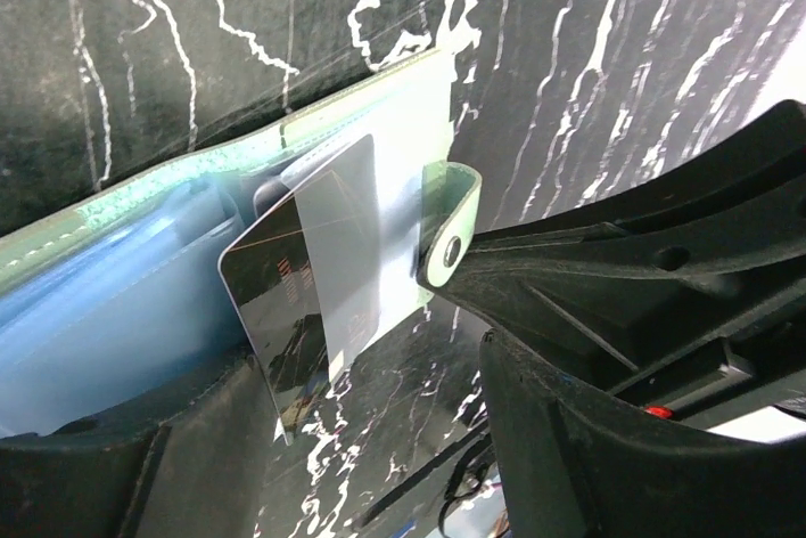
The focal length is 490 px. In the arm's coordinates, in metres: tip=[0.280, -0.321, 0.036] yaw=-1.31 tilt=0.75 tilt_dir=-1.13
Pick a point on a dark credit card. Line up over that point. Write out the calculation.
Dark credit card: at (301, 265)
Going straight down, the gripper lands at: (351, 313)
Offset right in the image: about -0.017 m
Offset up in the image: about 0.033 m
Image right, in the arm's axes = (cos(yaw), sin(yaw)) = (cos(-1.31), sin(-1.31)) = (0.258, -0.966)
Image up, in the arm's axes = (-sin(yaw), cos(yaw)) = (0.966, 0.258)
Move = offset right * image right + offset up * image up = -0.017 * (0.258, -0.966) + 0.033 * (0.966, 0.258) = (0.027, 0.025) m
Goal = tip + move = (0.280, -0.321) + (0.027, 0.025) = (0.307, -0.296) m
Length of the move = sqrt(0.027^2 + 0.025^2) = 0.037 m
Lined up before moving (within 0.02 m)? 0.037 >= 0.02, so no
